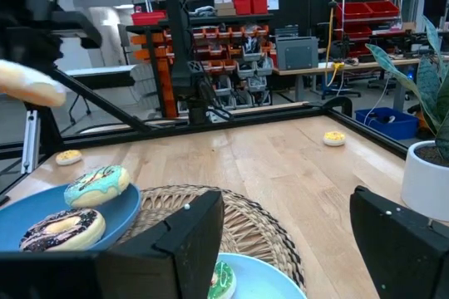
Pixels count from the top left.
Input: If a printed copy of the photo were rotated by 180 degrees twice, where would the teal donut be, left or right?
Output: left
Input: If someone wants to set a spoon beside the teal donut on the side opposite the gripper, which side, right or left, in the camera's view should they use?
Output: left
